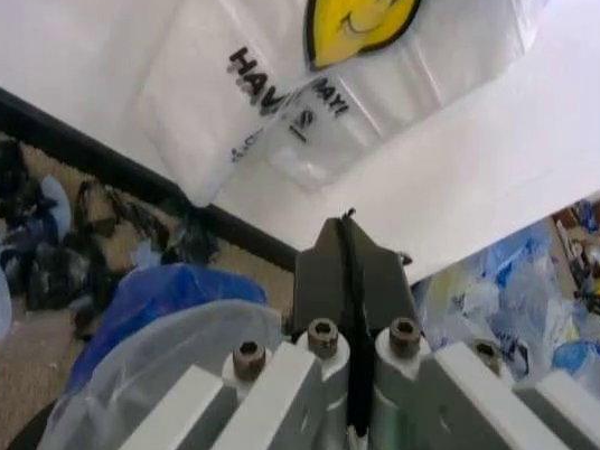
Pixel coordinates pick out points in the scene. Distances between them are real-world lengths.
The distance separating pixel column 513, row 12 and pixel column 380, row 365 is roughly 33.2 cm.
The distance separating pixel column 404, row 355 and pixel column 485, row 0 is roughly 31.9 cm.
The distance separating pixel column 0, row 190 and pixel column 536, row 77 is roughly 60.1 cm.
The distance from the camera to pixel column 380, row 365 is 8.7 cm.
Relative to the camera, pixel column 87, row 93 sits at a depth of 40.0 cm.
